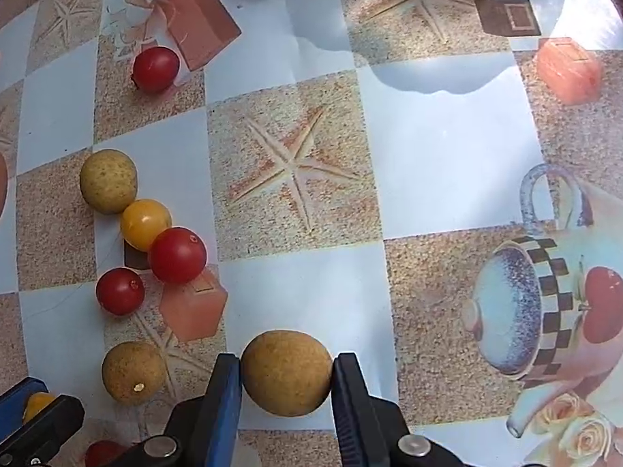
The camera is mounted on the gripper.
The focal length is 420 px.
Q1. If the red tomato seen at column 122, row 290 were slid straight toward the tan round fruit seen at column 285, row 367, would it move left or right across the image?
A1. right

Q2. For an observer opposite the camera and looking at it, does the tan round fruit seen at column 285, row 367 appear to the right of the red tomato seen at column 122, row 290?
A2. no

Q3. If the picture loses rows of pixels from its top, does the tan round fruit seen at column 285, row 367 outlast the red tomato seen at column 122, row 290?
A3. yes

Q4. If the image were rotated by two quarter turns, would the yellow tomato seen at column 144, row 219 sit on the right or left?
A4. right

